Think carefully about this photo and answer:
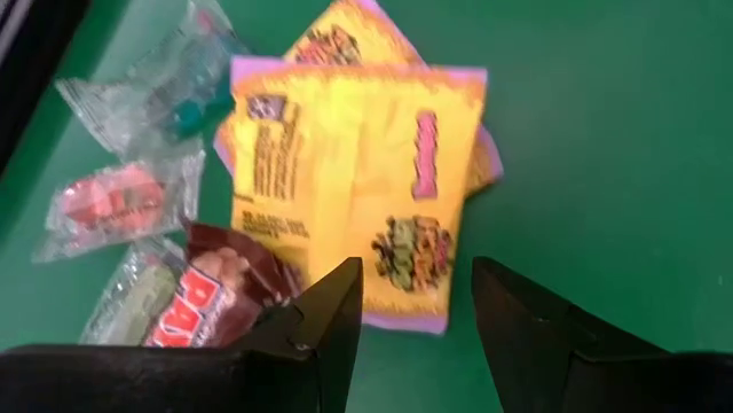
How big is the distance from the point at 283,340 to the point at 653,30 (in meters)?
0.139

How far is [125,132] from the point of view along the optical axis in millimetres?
145

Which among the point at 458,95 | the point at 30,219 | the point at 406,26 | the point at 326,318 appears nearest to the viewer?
the point at 326,318

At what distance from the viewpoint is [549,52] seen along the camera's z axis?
0.397ft

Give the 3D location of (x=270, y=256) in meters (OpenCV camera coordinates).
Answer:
(-0.032, 0.015, 0.121)

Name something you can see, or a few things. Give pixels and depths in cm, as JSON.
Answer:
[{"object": "yellow candy packet", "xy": [357, 185], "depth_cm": 11.6}]

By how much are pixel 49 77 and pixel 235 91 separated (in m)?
0.119

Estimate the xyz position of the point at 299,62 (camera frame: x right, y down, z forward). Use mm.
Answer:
(-25, -52, 130)

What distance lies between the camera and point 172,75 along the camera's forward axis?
0.141 m

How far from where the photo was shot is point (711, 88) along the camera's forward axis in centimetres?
10.9

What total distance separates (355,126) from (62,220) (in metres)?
0.135

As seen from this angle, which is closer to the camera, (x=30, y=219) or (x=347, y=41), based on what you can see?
(x=347, y=41)

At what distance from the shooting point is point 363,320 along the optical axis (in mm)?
121

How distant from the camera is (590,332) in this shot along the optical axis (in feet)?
0.203

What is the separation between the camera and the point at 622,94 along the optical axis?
0.114 meters

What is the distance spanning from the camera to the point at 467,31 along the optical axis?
128 millimetres

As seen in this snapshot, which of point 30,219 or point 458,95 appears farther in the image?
point 30,219

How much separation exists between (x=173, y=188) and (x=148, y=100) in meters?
0.035
